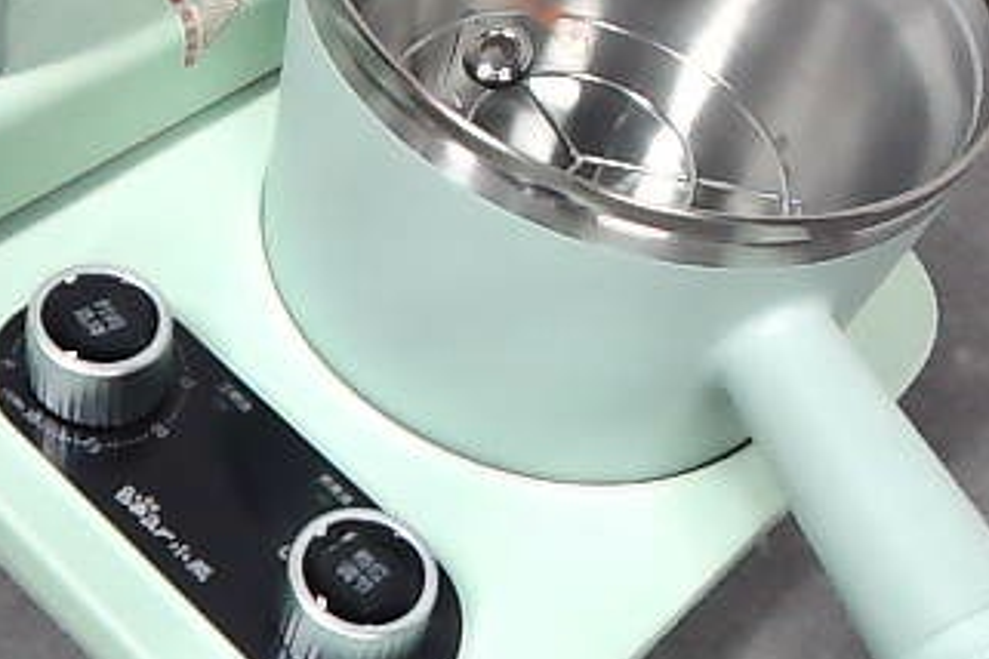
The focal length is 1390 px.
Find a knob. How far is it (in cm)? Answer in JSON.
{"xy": [100, 321], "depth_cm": 31.6}
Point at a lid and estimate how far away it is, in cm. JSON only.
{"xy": [784, 106], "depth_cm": 36.0}
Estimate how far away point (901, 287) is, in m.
0.388
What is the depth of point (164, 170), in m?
0.371
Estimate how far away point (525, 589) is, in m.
0.323
